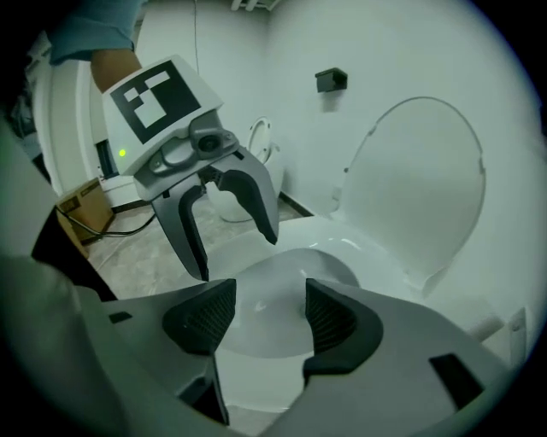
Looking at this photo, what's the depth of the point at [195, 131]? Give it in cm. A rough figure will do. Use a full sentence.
In camera coordinates, the point at [195, 131] has a depth of 9 centimetres.

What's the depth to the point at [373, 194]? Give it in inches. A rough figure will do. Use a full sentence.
The distance from the camera to the point at [373, 194] is 13 inches.

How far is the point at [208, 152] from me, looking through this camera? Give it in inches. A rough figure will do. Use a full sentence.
The camera sees the point at [208, 152] at a depth of 4 inches.

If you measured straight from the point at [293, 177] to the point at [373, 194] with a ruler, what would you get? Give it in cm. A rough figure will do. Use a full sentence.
The point at [373, 194] lies at a distance from the point at [293, 177] of about 94 centimetres.

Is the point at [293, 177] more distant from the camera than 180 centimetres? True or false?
false

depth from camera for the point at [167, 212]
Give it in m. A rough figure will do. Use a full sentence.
Looking through the camera, the point at [167, 212] is about 0.10 metres away.

